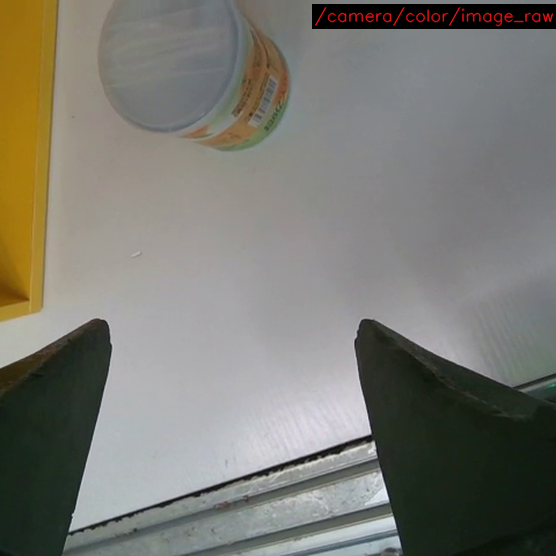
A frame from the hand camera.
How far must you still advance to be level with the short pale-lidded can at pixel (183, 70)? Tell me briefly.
Still 12.1 centimetres.
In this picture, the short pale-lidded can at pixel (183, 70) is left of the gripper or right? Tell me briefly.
I'd say left.
